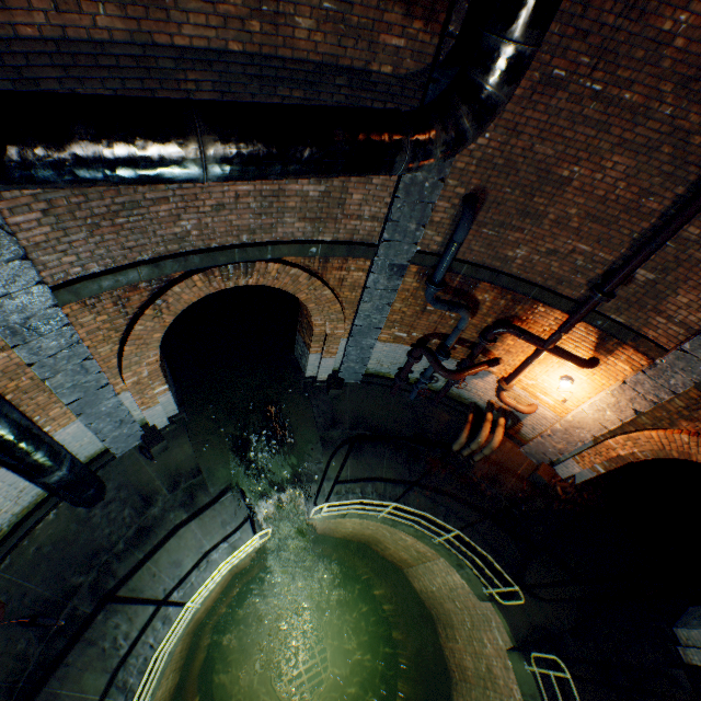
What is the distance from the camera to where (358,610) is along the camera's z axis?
1608cm

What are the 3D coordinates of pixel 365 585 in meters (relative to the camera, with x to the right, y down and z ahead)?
(0.69, 10.93, 16.31)

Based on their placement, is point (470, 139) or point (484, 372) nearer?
point (470, 139)

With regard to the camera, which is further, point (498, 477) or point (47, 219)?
point (498, 477)

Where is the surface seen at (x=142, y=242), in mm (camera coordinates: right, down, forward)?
(-2845, -1479, 4805)

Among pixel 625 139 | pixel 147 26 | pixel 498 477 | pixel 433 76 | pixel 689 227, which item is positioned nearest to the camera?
pixel 147 26

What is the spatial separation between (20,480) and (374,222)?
7407 millimetres

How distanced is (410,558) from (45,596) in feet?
29.4

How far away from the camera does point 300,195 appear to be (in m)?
5.30

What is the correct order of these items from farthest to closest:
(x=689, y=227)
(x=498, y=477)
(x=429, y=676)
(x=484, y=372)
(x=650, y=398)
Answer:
(x=429, y=676) > (x=498, y=477) > (x=484, y=372) > (x=650, y=398) > (x=689, y=227)

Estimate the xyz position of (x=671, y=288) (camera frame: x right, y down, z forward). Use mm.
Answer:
(5170, -995, 5637)

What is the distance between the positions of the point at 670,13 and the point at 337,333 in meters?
6.55

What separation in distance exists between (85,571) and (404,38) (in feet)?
32.4

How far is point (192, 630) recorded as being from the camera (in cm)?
977

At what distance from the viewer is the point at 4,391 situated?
15.9ft

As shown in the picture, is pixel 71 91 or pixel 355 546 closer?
pixel 71 91

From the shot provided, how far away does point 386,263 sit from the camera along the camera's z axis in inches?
254

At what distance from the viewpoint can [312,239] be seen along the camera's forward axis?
19.7 ft

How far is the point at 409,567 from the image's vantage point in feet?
38.4

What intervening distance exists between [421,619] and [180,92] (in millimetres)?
15768

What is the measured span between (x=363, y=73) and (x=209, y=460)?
8.02 meters

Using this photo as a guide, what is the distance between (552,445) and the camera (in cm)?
873

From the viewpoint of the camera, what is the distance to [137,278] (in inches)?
198
